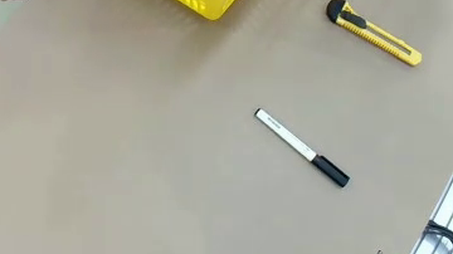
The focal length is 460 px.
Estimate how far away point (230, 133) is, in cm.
53.4
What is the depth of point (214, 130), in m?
0.535
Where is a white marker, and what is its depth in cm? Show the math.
Position in the image: (261, 115)
Opposite edges: (257, 110), (346, 183)
Size in the image = √((346 - 257)² + (183 - 110)²) = 115 px
True size ≈ 13.5 cm
Depth = focal length × true size / size in the image = 460 × 13.5 / 115 = 54.0 cm
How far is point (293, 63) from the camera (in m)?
0.561
